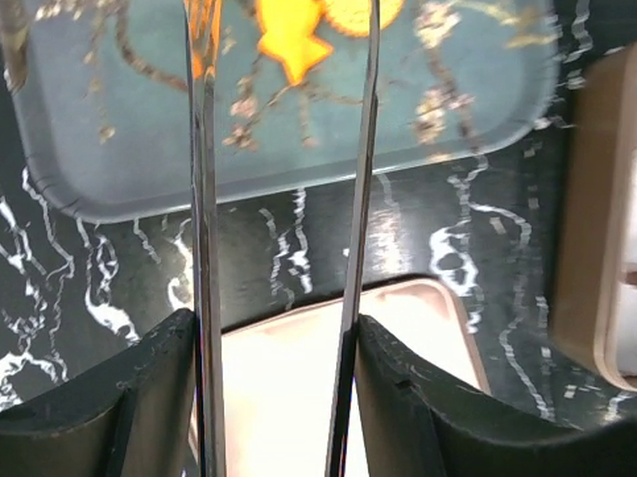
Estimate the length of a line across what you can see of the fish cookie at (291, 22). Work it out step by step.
Actual size ≈ 3.4 cm
Edges: (262, 30), (321, 16)
Size in the image = √((321 - 262)² + (30 - 16)²) = 61 px
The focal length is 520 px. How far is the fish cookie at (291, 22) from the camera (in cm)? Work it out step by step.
Distance from the camera = focal length · actual size / size in the image = 520 · 3.4 / 61 = 29.0 cm
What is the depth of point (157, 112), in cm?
30.9
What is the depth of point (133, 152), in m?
0.312
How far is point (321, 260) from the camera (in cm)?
31.8
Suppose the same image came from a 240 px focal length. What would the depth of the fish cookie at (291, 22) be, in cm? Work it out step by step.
Distance from the camera = focal length · actual size / size in the image = 240 · 3.4 / 61 = 13.4 cm
